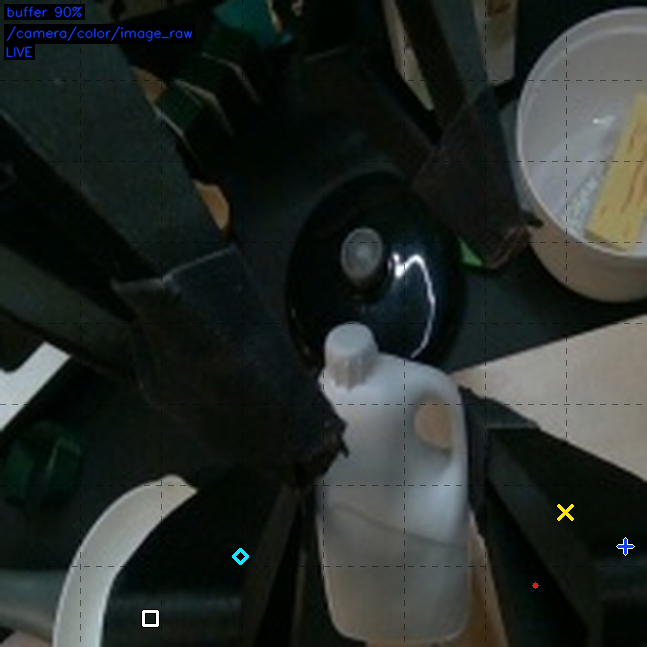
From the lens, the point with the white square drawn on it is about 71mm away.
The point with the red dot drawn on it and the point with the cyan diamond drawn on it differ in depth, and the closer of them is the point with the cyan diamond drawn on it.
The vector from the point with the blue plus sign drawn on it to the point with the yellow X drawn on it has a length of 11mm.
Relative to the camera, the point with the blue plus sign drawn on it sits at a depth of 72mm.
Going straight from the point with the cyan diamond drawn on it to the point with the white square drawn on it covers 14mm.
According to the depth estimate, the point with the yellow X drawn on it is 81mm from the camera.
